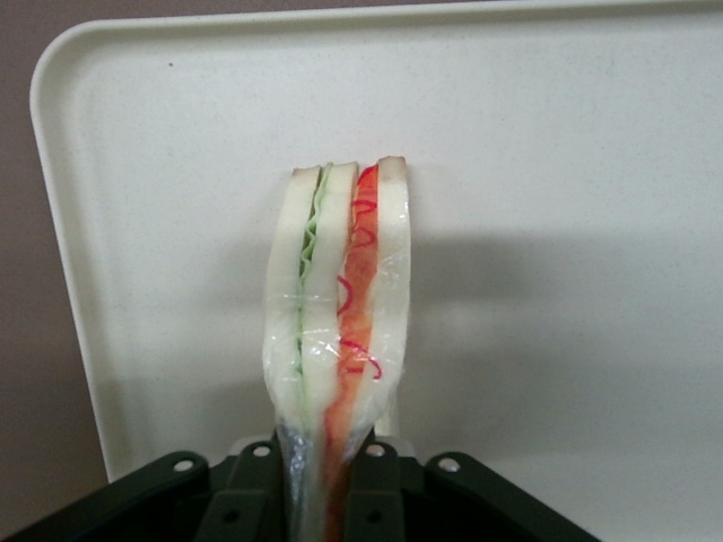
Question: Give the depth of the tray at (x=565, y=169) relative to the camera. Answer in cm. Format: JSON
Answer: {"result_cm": 19}

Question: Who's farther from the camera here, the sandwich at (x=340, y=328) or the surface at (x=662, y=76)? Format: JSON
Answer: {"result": "surface at (x=662, y=76)"}

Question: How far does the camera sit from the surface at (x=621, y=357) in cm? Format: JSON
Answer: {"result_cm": 21}

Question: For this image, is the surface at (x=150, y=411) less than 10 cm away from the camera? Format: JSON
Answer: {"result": false}

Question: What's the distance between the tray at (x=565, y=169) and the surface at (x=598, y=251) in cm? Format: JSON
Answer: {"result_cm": 4}

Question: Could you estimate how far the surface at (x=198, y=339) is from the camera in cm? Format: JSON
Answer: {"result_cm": 21}

